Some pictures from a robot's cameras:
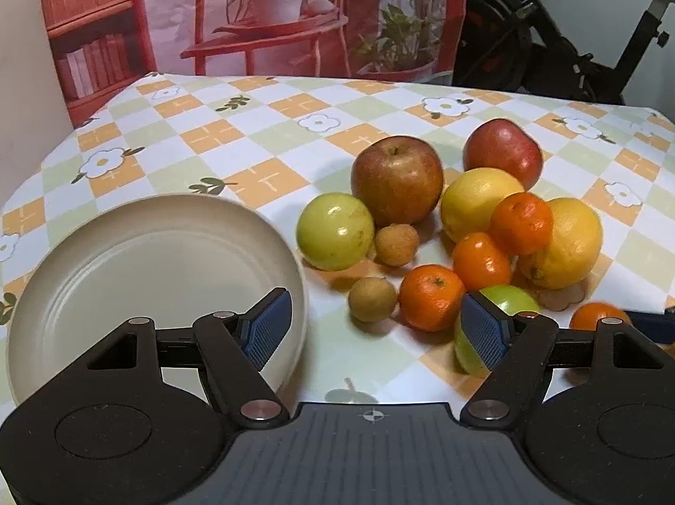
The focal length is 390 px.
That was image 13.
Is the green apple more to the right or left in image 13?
Right
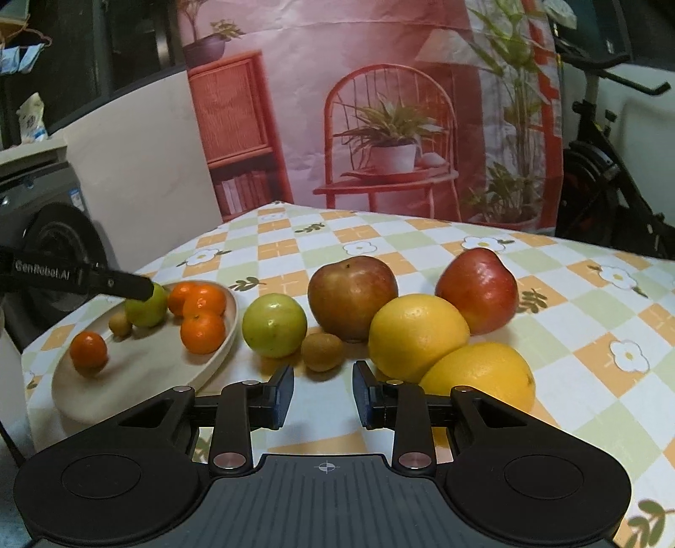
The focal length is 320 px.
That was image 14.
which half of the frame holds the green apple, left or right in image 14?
Left
